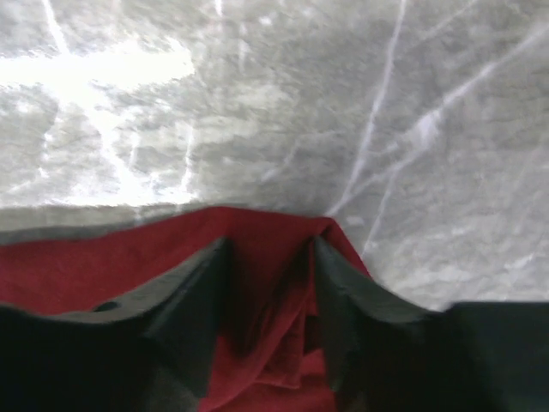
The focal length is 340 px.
Give me the range from the camera to point (189, 36).
=> approx. 5 inches
how far is point (438, 94) from point (189, 36) in real life
=> approx. 4 inches
Quick sanity check: point (408, 163) more than 10 inches out from the camera?
=> nope
does point (159, 307) exceed 5 inches in distance from the camera
=> nope
